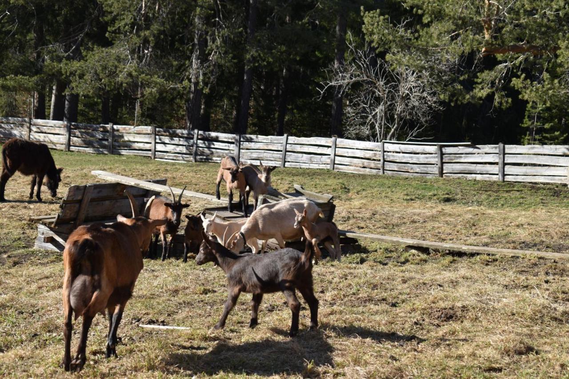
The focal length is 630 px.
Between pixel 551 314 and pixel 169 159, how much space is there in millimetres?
21175

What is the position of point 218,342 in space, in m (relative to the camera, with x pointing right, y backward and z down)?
(-0.66, -6.21, 1.52)

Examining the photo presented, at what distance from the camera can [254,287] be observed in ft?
21.9

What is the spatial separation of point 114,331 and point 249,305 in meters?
2.14

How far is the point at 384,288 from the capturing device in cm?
815

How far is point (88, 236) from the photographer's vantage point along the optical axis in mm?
5543

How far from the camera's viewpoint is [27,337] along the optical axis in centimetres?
629

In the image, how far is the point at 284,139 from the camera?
2469 centimetres

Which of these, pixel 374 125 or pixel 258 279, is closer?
pixel 258 279

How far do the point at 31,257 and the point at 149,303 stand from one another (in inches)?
148

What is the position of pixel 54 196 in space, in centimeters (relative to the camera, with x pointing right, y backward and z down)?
(-579, -1579, 18)

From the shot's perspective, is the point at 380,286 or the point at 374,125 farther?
the point at 374,125

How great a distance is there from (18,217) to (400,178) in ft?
40.8

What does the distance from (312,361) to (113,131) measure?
77.5 ft

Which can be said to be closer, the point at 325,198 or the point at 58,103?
the point at 325,198

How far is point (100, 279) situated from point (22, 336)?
168 cm

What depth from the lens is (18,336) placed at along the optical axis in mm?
6320

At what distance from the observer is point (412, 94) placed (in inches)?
1051

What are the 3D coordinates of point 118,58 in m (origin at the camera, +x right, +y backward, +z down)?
(-7.05, -26.52, -5.55)

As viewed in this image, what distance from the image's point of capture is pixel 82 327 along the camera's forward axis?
5.19 metres

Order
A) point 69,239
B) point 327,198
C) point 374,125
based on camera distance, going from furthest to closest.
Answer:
point 374,125, point 327,198, point 69,239

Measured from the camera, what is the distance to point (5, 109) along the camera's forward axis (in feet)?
133

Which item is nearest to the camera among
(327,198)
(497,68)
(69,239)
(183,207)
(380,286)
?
(69,239)
